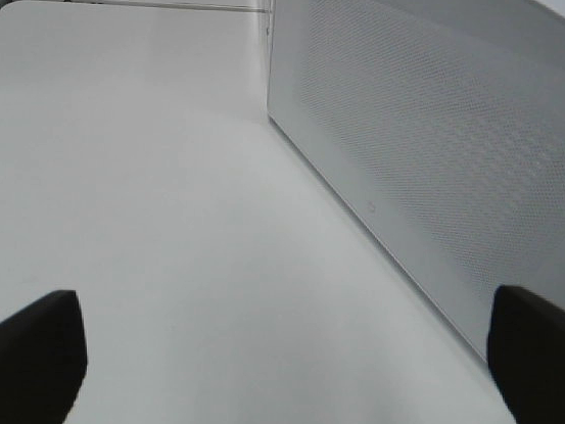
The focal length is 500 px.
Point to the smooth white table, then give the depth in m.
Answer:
(171, 228), 0.442 m

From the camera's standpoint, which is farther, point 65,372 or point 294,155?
point 294,155

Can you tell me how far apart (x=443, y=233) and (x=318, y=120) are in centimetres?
15.6

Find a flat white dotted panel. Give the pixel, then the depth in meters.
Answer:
[456, 155], 0.322 meters

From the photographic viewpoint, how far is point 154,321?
0.388m

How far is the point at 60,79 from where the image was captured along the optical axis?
0.562m

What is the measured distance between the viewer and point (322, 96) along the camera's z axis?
0.429m

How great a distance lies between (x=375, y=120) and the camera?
378 mm

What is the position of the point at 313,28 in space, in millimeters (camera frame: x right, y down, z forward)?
(25, -149, 403)

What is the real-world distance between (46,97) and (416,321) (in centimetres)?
43.6

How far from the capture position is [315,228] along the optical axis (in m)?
0.449

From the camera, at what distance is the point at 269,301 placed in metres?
0.402

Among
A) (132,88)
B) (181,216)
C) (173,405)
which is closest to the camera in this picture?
(173,405)

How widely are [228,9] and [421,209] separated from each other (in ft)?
1.429

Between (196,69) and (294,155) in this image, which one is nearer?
(294,155)

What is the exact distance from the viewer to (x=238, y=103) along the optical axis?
550mm

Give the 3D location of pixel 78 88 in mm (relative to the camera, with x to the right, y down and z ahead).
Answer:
(-223, -135, 553)

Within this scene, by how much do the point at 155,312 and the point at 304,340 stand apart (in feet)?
0.380

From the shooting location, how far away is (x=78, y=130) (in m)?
0.512
